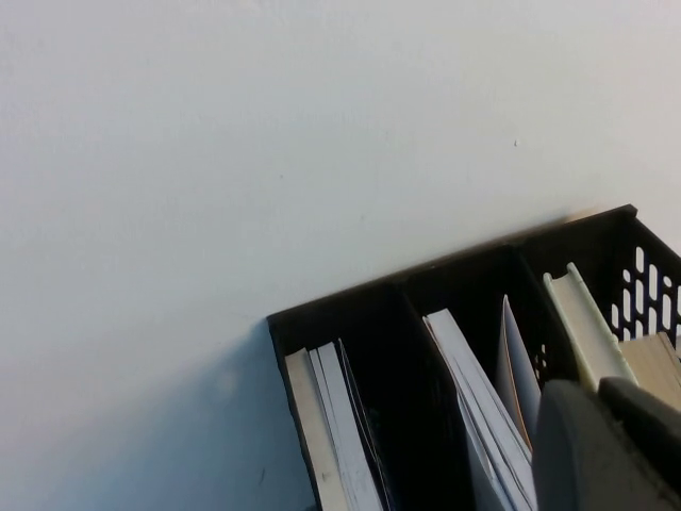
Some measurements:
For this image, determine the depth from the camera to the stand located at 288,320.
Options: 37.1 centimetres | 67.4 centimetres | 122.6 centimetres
37.1 centimetres
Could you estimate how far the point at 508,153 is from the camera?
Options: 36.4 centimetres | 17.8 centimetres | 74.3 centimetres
36.4 centimetres
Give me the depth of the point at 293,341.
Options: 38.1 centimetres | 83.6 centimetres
38.1 centimetres
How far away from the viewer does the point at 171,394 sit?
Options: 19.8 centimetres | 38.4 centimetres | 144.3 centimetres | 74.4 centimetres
38.4 centimetres
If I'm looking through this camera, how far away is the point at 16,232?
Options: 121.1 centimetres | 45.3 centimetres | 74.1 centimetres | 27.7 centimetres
27.7 centimetres
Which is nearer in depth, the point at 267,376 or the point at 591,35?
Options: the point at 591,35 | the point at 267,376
the point at 591,35
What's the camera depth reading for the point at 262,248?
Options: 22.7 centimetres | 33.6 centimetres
33.6 centimetres
